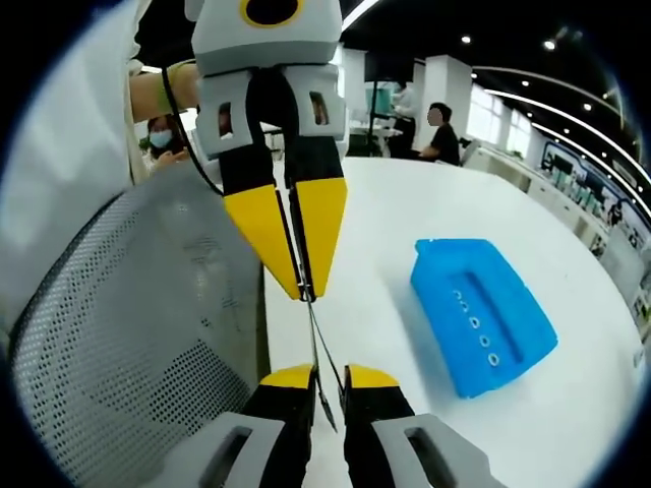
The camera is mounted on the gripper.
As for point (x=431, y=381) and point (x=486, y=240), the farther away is point (x=486, y=240).
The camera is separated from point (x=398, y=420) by 51 mm.
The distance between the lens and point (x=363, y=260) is 269 mm.
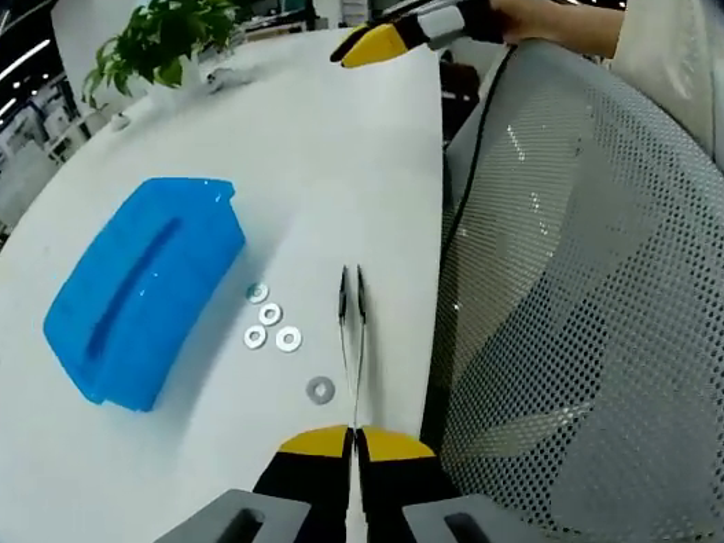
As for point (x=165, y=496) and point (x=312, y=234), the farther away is point (x=312, y=234).
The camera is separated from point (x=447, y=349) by 185 mm.
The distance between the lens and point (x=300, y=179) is 263 mm.
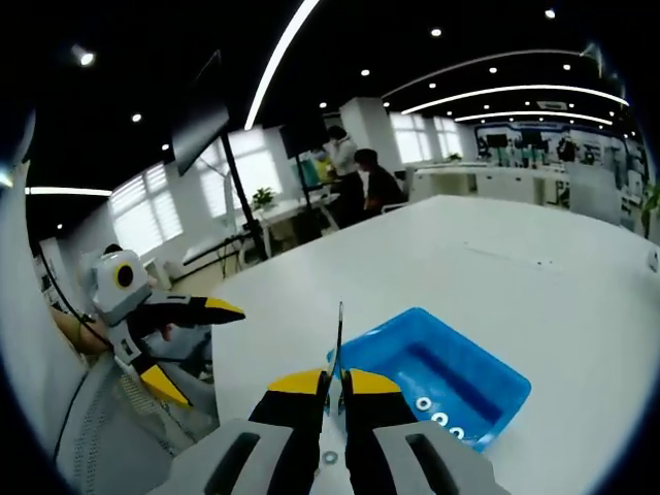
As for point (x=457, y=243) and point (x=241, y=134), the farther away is point (x=241, y=134).
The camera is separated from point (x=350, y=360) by 218 mm.
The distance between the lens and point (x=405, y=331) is 239 mm.
